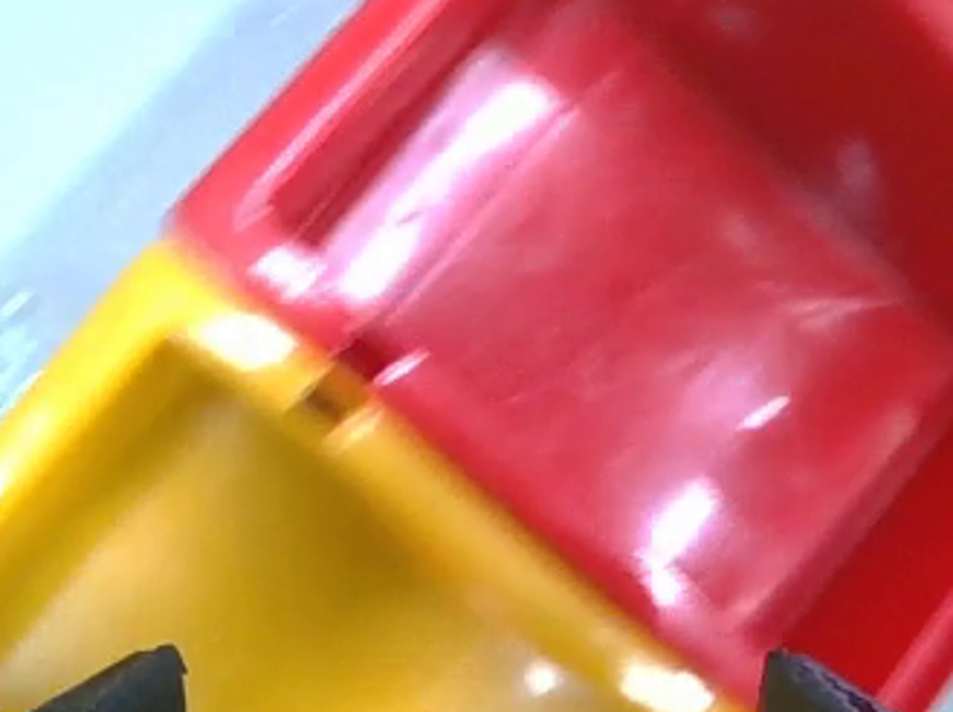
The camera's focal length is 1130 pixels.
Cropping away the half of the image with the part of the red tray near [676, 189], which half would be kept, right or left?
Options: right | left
left
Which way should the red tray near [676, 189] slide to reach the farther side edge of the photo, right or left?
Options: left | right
left
